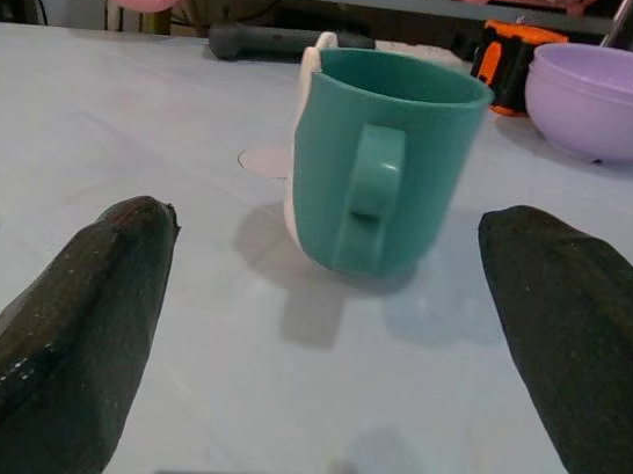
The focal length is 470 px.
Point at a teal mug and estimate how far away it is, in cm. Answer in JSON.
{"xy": [388, 125], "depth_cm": 17.9}
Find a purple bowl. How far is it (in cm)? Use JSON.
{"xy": [594, 125], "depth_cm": 39.0}
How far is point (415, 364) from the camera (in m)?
0.19
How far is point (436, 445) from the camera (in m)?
0.16
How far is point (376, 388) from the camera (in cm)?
17.8
